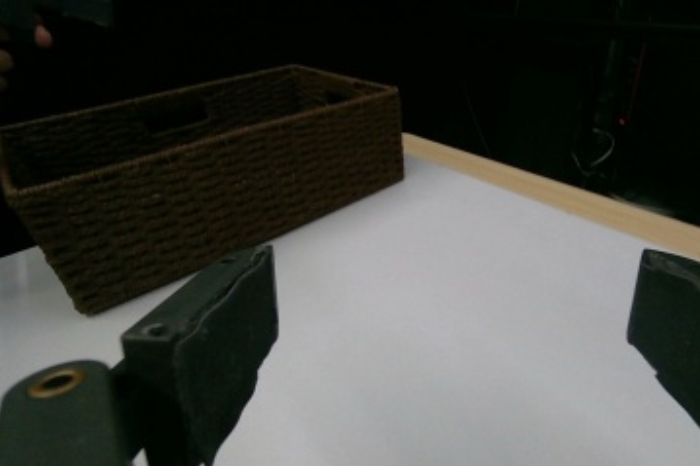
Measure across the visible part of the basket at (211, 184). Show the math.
Physical size ~ 37.2 cm
Edge pixels: (27, 224), (400, 144)
Size in pixels = sqrt((400 - 27)**2 + (224 - 144)**2) = 381 px
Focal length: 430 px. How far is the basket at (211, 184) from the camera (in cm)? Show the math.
Distance = focal length * physical size / size in pixels = 430 * 37.2 / 381 = 42.0 cm
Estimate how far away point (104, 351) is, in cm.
34.7
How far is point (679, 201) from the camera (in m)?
1.509
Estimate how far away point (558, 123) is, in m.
1.586
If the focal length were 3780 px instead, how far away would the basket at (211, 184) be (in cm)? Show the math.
Distance = focal length * physical size / size in pixels = 3780 * 37.2 / 381 = 369.1 cm
